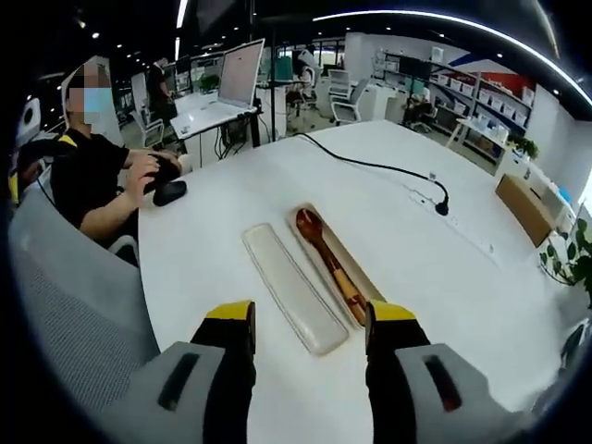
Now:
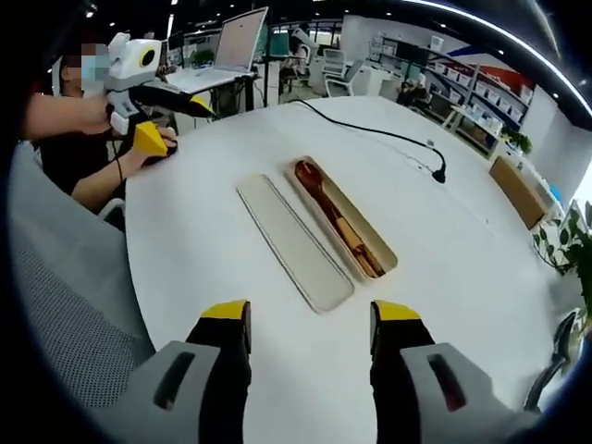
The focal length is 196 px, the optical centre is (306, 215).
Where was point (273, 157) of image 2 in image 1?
[276, 203]
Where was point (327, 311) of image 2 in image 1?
[323, 355]
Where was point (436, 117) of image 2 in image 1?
[442, 131]
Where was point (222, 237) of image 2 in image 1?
[230, 286]
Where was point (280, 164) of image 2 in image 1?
[283, 211]
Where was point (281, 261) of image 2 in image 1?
[283, 310]
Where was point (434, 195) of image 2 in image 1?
[435, 232]
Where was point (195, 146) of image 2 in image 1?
[202, 188]
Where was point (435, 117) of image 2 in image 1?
[441, 130]
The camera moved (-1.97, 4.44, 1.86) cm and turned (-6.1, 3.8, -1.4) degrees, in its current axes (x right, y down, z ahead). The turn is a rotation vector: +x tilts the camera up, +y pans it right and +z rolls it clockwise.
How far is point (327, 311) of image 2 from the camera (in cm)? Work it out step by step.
Same point in image 1: (323, 355)
Lens distortion: too large to triangulate
Estimated depth ≈ 19.2 cm
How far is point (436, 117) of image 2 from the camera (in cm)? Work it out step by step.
Same point in image 1: (442, 131)
Lens distortion: too large to triangulate
Estimated depth ≈ 380.7 cm
